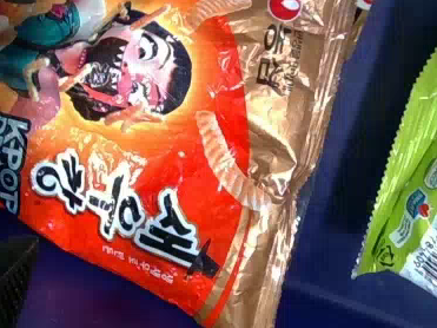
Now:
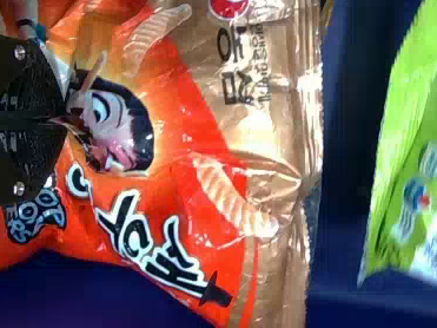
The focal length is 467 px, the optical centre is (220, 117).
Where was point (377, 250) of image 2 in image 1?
[374, 251]
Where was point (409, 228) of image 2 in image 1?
[407, 233]
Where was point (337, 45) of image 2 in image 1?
[368, 63]
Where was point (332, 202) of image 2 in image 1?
[340, 207]
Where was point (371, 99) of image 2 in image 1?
[391, 117]
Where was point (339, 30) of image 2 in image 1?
[373, 50]
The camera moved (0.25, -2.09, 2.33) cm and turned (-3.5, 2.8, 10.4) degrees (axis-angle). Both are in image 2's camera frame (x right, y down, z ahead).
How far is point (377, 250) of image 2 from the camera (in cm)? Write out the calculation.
Match in image 1: (374, 251)
Lens distortion: small
Corrected for the turn = (374, 251) rotated by (3.5, -2.8, -10.4) degrees = (366, 192)
Shift in y = 192 - 250 = -58 px
Pixels from centre = 192 - 117 = 75 px
Depth = (focal length * move down - pixels from centre * move ahead) / shift = (467 * (-2.09) - 75 * 2.33) / (-58) = (-976.03 - 174.75) / (-58) = -1150.78 / (-58) = 19.8 cm
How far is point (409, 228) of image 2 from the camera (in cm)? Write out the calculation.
Match in image 1: (407, 233)
Lens distortion: small
Corrected for the turn = (407, 233) rotated by (3.5, -2.8, -10.4) degrees = (394, 169)
Shift in y = 169 - 228 = -59 px
Pixels from centre = 169 - 117 = 52 px
Depth = (focal length * move down - pixels from centre * move ahead) / shift = (467 * (-2.09) - 52 * 2.33) / (-59) = (-976.03 - 121.16) / (-59) = -1097.19 / (-59) = 18.6 cm
